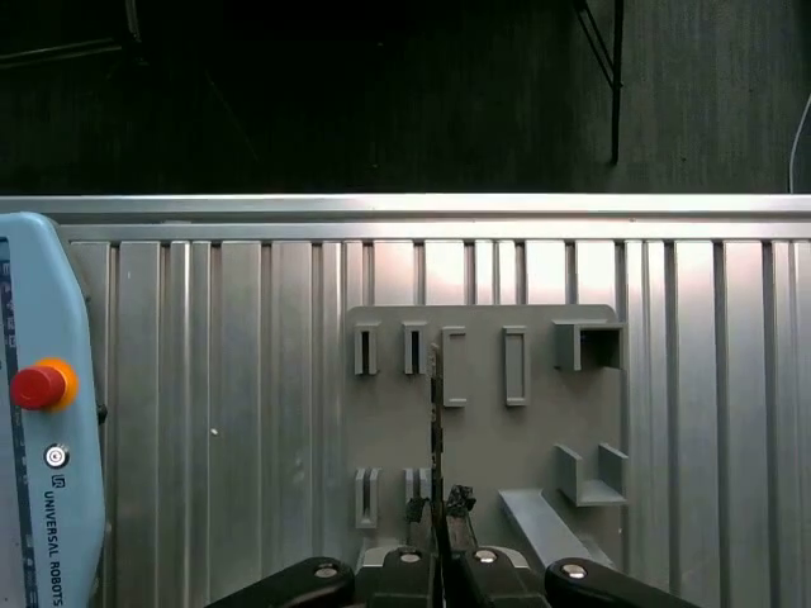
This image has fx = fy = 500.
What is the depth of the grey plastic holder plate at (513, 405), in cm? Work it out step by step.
Real size ≈ 20.8 cm
Edges: (347, 429), (618, 433)
Size in pixels = √((618 - 347)² + (433 - 429)²) = 271 px
Distance from the camera = focal length · real size / size in pixels = 500 · 20.8 / 271 = 38.4 cm
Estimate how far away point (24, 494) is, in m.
0.350
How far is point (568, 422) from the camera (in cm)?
38.3
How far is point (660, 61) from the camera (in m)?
1.248
